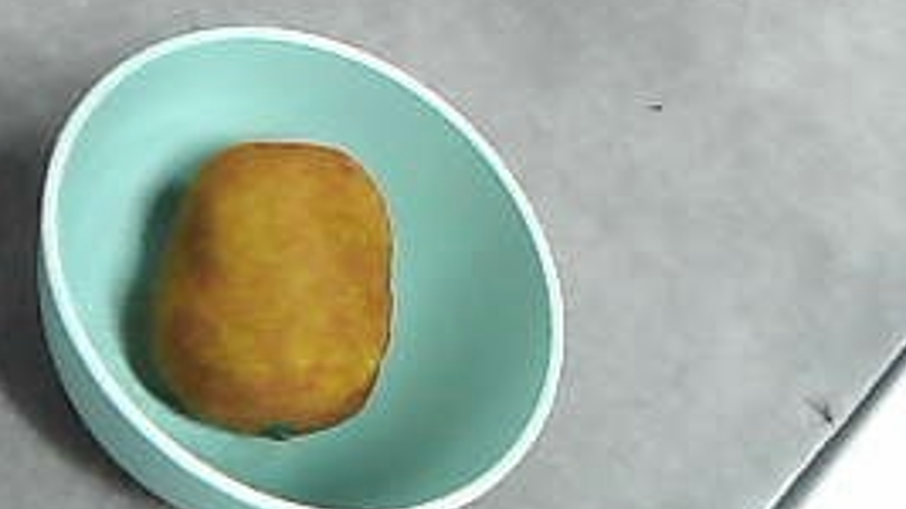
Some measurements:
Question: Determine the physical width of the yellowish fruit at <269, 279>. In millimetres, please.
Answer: 54 millimetres

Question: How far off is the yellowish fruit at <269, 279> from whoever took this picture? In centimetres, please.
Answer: 33.6 centimetres

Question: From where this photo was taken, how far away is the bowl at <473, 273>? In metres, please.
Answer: 0.376 metres

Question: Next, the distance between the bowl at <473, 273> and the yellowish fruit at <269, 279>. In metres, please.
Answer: 0.062 metres

